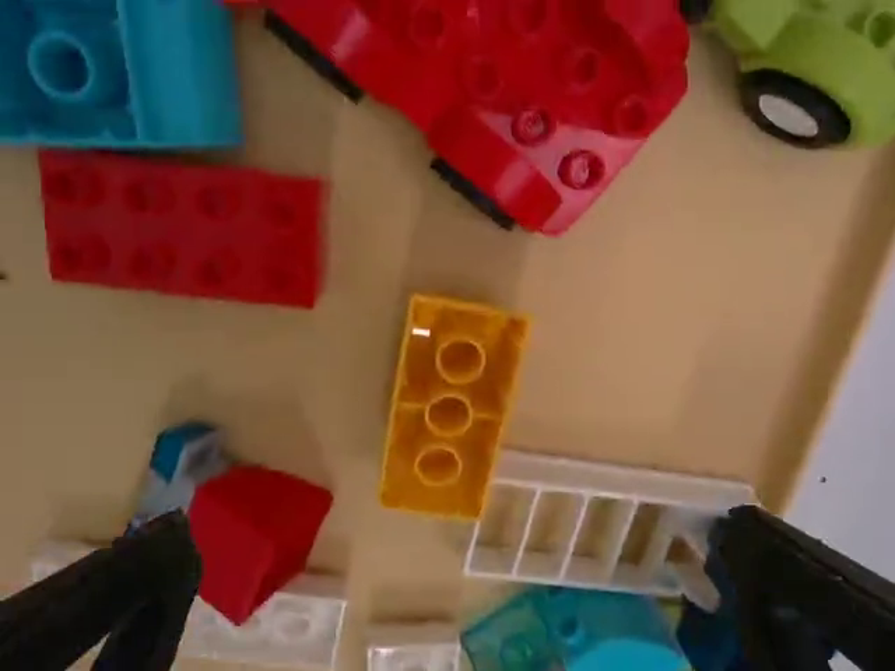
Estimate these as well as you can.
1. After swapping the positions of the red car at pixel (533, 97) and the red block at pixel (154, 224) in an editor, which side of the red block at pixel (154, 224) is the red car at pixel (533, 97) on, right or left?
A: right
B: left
B: left
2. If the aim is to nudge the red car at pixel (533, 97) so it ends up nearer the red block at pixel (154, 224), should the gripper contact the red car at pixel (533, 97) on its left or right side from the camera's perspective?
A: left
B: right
B: right
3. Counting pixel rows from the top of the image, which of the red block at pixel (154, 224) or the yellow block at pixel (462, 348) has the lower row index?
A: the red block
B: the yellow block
A: the red block
